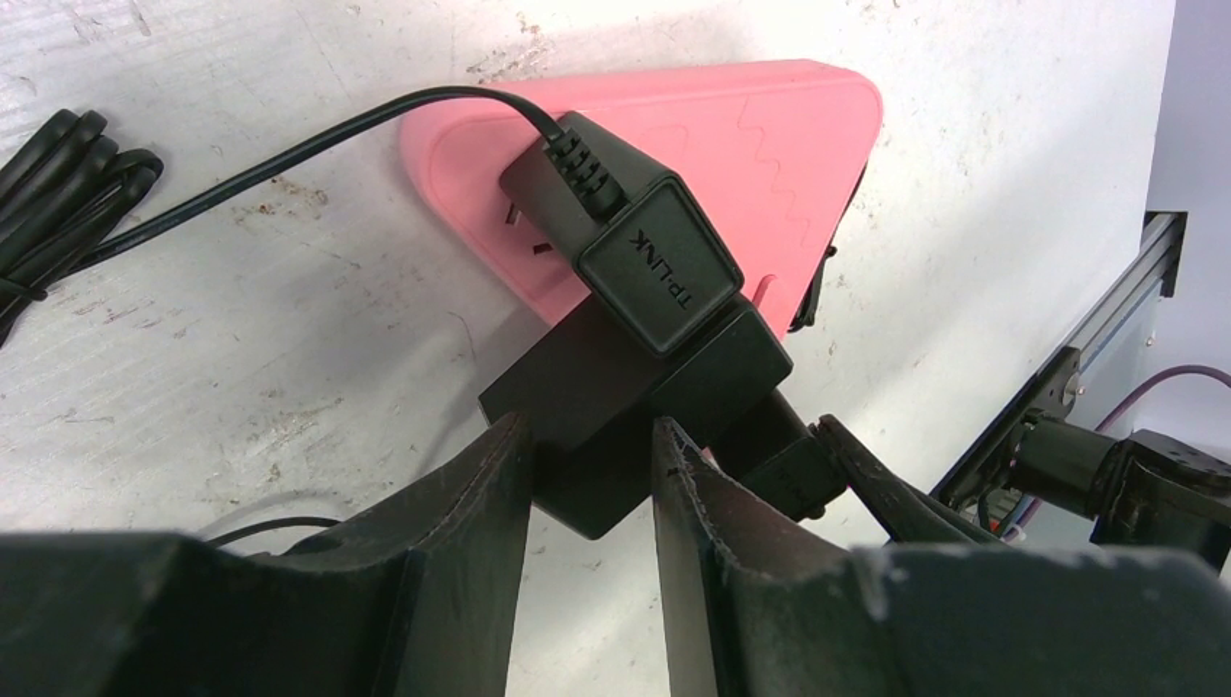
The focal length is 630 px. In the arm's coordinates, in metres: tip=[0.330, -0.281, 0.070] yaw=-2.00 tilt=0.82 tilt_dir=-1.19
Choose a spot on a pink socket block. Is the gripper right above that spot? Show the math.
Pink socket block: at (762, 129)
Going straight down, the gripper lands at: (590, 427)
Error right in the image ≈ 0.069 m
Error up in the image ≈ 0.068 m
Image right, in the arm's axes = (cos(yaw), sin(yaw)) = (cos(-2.00), sin(-2.00)) = (-0.416, -0.909)
Image up, in the arm's axes = (-sin(yaw), cos(yaw)) = (0.909, -0.416)
Move = error right × image right + error up × image up = 0.069 × (-0.416, -0.909) + 0.068 × (0.909, -0.416) = (0.033, -0.091) m
Target = tip + move = (0.330, -0.281) + (0.033, -0.091) = (0.363, -0.372) m
Length of the move = √(0.033² + (-0.091)²) = 0.097 m
Lined up (within 0.02 m)? 0.097 ≥ 0.02, so no
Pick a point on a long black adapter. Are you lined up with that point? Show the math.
Long black adapter: at (664, 349)
Going straight down, the gripper lands at: (590, 427)
Error right in the image ≈ 0.007 m
Error up in the image ≈ 0.023 m
Image right, in the arm's axes = (cos(yaw), sin(yaw)) = (cos(-2.00), sin(-2.00)) = (-0.416, -0.909)
Image up, in the arm's axes = (-sin(yaw), cos(yaw)) = (0.909, -0.416)
Move = error right × image right + error up × image up = 0.007 × (-0.416, -0.909) + 0.023 × (0.909, -0.416) = (0.018, -0.016) m
Target = tip + move = (0.330, -0.281) + (0.018, -0.016) = (0.348, -0.297) m
Length of the move = √(0.018² + (-0.016)²) = 0.024 m
Lined up (within 0.02 m)? 0.024 ≥ 0.02, so no
